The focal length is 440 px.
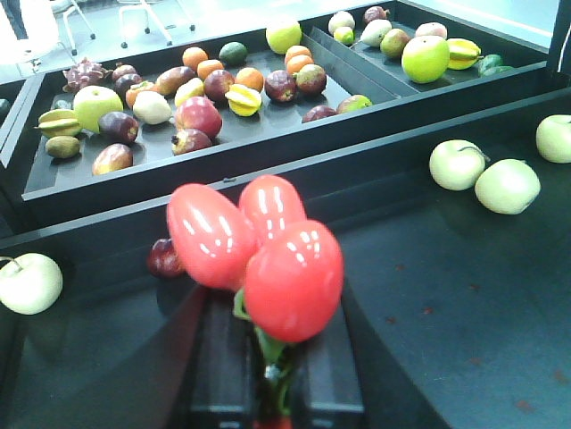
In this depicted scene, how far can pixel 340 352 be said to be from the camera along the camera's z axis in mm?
93

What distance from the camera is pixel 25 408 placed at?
1.688ft

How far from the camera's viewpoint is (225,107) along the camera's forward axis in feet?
3.682

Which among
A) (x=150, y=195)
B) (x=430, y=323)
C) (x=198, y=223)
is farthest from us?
(x=150, y=195)

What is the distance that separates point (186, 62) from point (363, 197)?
811 mm

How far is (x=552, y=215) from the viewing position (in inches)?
25.95

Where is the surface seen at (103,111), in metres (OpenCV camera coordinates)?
(-0.397, -0.195, 1.024)

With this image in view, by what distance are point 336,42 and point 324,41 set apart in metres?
0.078

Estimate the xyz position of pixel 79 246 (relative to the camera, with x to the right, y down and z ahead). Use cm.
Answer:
(-30.6, 8.0, 69.2)

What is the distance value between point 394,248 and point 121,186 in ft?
1.569

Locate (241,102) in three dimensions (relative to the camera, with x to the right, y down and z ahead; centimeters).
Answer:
(-8.0, -22.0, 103.8)

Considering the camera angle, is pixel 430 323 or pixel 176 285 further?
pixel 176 285

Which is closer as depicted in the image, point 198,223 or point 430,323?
point 198,223

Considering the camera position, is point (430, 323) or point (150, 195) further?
point (150, 195)

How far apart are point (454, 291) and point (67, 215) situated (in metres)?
0.642

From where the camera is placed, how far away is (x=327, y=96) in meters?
1.104

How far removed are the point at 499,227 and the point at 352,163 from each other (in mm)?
246

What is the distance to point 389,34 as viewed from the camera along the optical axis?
120.6 cm

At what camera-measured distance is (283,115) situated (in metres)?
1.050

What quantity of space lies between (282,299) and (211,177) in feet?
2.455

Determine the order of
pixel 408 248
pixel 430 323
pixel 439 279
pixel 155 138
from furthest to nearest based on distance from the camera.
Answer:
pixel 155 138
pixel 408 248
pixel 439 279
pixel 430 323

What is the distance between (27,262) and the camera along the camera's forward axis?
24.48 inches

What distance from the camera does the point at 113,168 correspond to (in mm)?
849
